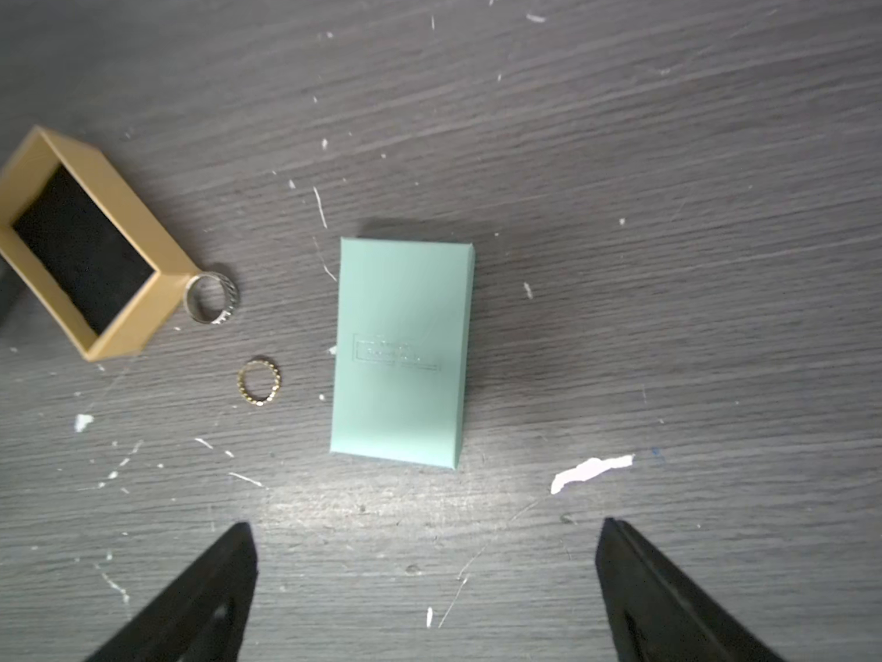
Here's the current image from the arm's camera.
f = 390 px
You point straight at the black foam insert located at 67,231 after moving 7 inches to the left and 2 inches up.
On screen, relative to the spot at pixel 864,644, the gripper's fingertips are higher.
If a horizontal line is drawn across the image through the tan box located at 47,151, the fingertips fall below it.
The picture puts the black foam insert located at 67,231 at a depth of 7 inches.
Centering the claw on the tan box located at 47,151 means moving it 7 inches to the left and 3 inches up.
